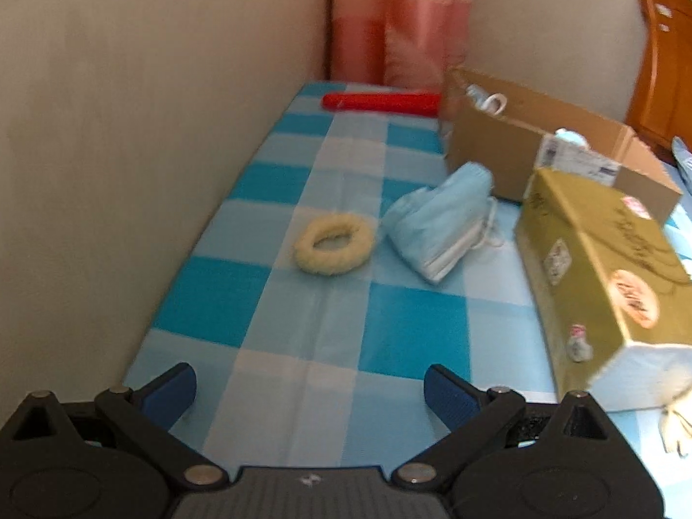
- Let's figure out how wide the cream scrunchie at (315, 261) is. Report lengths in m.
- About 0.044 m.
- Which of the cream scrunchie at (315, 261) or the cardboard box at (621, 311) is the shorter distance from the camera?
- The cardboard box.
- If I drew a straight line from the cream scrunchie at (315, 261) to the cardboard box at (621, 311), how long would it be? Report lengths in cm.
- About 15.2 cm.
